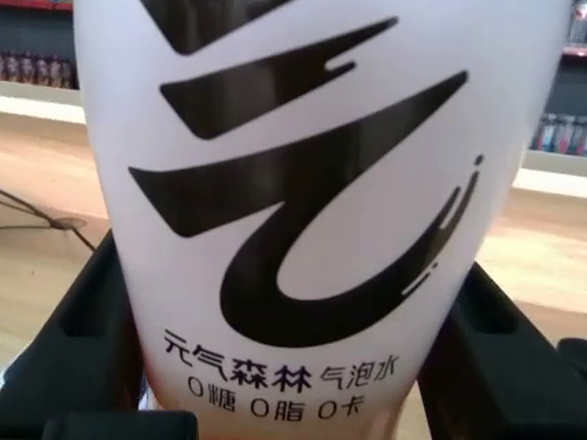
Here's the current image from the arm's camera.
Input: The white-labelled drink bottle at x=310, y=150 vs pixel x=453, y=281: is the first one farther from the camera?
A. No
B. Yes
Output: A
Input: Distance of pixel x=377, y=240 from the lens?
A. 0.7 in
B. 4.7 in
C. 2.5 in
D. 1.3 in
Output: C
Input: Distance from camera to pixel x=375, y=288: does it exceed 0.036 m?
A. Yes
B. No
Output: A
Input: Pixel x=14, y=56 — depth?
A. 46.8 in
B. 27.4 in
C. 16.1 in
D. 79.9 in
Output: D
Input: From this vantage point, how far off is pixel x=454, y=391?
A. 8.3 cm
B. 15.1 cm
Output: A
